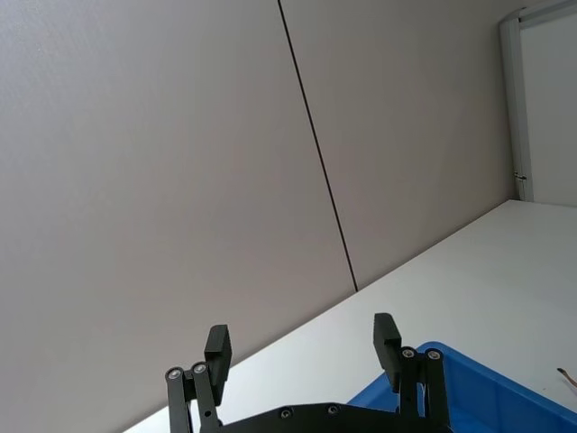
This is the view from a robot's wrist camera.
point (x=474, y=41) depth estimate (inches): 25.4
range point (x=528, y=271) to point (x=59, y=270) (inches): 24.9
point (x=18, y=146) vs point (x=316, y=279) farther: point (x=316, y=279)
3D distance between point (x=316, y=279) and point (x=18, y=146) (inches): 16.7
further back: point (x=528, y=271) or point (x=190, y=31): point (x=528, y=271)
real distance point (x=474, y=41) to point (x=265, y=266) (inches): 22.0
